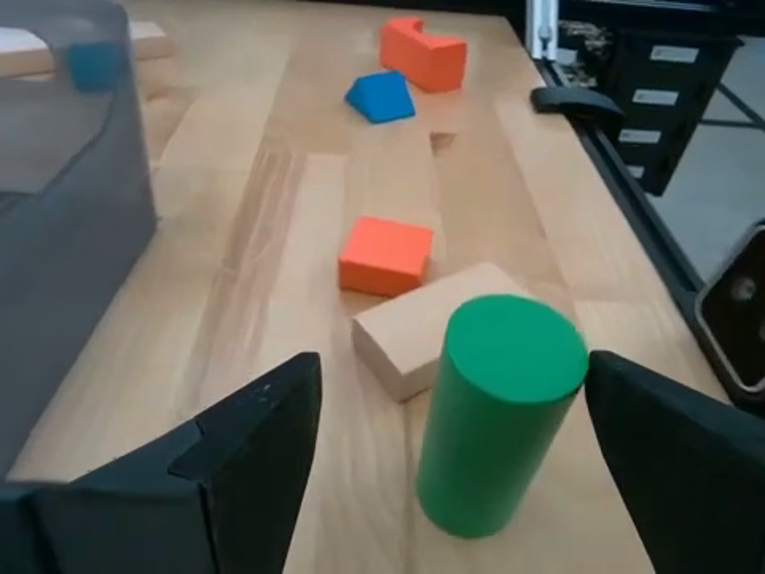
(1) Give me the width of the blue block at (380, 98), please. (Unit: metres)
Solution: 0.036 m
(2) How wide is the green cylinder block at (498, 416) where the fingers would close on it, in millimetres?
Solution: 27 mm
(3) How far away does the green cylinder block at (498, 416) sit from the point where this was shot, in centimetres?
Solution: 9.9 cm
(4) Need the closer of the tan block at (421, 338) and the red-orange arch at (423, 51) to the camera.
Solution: The tan block
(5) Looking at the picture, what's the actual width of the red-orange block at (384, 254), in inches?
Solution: 1.2 in
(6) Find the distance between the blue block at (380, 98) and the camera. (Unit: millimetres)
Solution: 302 mm
